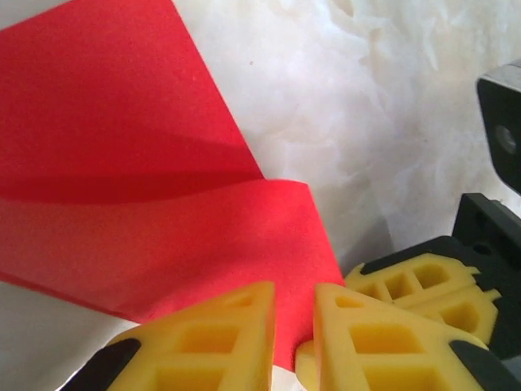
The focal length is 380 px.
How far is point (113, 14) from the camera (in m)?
0.086
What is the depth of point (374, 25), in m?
0.154
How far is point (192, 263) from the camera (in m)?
0.107
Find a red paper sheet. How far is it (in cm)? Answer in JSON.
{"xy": [134, 209], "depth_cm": 9.5}
